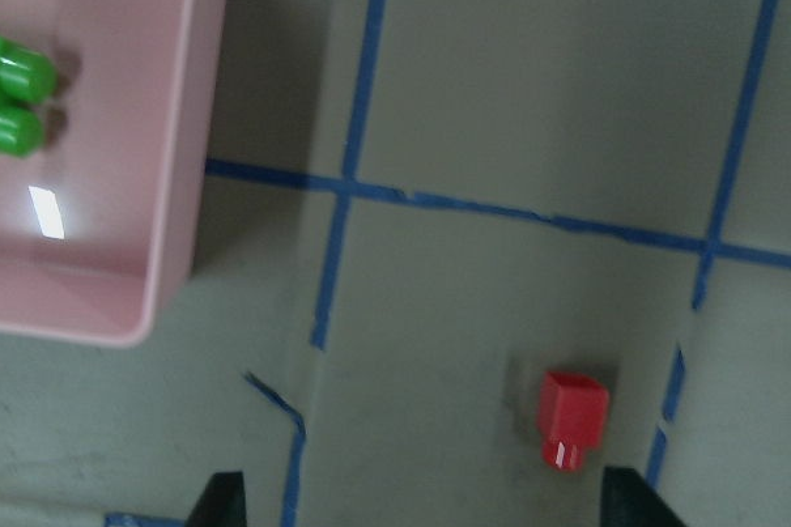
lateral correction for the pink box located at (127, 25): left
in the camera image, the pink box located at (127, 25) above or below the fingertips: above
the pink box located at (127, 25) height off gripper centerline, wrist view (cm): up: 17.4
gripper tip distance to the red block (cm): 23.4
